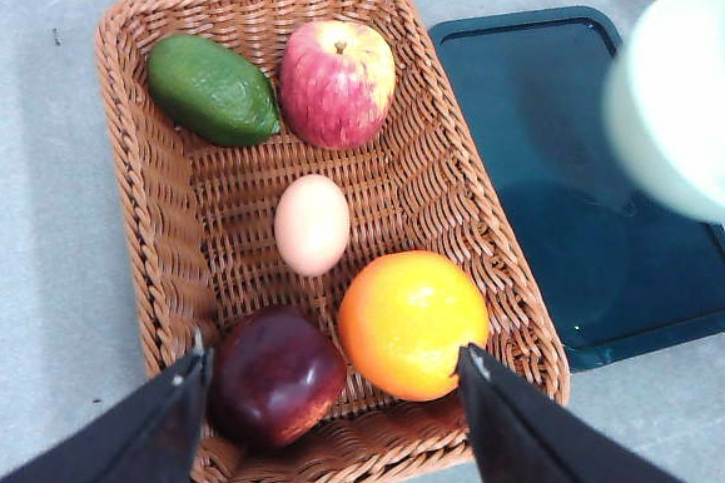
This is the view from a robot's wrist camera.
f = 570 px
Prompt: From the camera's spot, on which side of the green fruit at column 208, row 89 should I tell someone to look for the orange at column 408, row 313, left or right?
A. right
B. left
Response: A

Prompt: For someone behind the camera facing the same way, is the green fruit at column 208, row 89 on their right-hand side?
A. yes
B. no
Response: B

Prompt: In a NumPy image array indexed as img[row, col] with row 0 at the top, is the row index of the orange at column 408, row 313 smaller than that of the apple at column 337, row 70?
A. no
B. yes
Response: A

